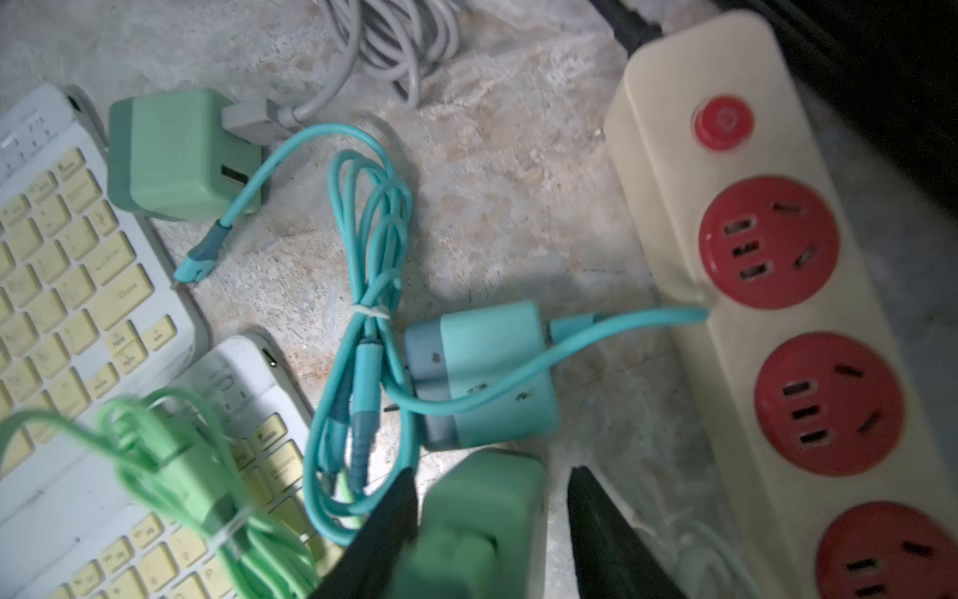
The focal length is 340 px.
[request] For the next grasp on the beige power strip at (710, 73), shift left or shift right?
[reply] right
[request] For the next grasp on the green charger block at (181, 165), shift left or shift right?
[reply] left
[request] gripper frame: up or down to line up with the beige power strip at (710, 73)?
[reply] up
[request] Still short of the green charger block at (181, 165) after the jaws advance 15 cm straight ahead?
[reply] no
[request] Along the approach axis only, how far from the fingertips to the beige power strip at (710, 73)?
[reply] about 0.060 m
